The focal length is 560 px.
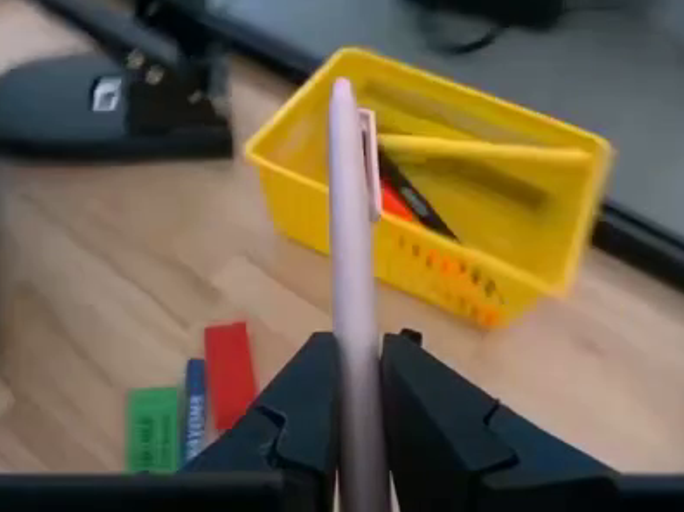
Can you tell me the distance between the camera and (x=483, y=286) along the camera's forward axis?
0.817 ft

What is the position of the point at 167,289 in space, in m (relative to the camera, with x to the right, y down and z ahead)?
(-0.086, 0.017, 0.272)

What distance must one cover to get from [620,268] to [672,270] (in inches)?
0.97

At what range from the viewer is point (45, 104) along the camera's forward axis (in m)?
0.325

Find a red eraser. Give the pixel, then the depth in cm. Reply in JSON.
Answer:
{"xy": [229, 369], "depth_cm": 24.5}

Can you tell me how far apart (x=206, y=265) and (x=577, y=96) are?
75.56 inches

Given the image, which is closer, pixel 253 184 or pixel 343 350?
pixel 343 350

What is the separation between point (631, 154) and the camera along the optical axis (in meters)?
1.757

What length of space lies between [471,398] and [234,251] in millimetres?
227

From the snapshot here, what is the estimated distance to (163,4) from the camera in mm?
330

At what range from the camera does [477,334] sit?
0.279 metres

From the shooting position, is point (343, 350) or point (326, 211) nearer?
point (343, 350)

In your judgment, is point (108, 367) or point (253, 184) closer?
point (108, 367)

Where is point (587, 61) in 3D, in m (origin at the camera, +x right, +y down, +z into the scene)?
(0.874, -0.695, 2.058)

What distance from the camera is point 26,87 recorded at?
1.092ft

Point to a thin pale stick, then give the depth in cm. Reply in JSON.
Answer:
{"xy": [352, 274], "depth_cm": 11.1}

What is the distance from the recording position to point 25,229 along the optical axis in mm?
284

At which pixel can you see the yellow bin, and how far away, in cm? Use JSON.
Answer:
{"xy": [456, 204], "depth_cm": 32.3}

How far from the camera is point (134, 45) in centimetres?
27.3

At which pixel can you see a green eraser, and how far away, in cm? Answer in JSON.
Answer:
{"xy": [154, 426], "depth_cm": 22.5}

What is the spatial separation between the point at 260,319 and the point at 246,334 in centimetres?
1.4
